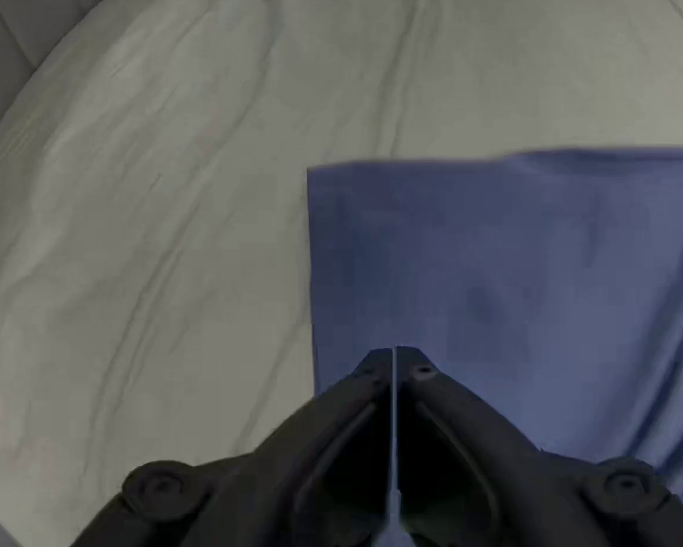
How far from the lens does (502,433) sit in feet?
0.214

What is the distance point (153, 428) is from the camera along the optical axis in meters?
0.154

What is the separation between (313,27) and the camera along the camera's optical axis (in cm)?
24.2

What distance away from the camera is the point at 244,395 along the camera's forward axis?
0.514ft

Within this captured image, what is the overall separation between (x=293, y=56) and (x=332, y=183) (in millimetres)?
132

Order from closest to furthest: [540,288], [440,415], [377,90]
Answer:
1. [440,415]
2. [540,288]
3. [377,90]

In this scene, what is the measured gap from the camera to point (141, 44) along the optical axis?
0.868 feet

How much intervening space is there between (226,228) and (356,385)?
0.420ft

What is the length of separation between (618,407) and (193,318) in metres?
0.235

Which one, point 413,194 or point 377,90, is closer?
point 413,194

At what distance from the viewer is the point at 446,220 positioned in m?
0.175

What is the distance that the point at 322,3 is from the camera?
25.6 cm

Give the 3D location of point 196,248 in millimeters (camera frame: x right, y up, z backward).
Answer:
(-83, 12, -183)

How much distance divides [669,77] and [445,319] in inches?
15.86

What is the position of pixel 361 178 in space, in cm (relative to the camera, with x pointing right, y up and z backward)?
(1.1, 5.5, -18.8)

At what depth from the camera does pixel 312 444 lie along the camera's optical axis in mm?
70

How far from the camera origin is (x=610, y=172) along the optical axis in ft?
0.571

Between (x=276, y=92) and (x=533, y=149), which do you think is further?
(x=276, y=92)

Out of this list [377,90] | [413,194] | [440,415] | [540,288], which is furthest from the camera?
[377,90]

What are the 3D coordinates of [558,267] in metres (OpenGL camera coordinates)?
(0.119, -0.001, -0.159)

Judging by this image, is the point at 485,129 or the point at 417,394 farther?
the point at 485,129

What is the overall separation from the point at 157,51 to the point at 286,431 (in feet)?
1.158
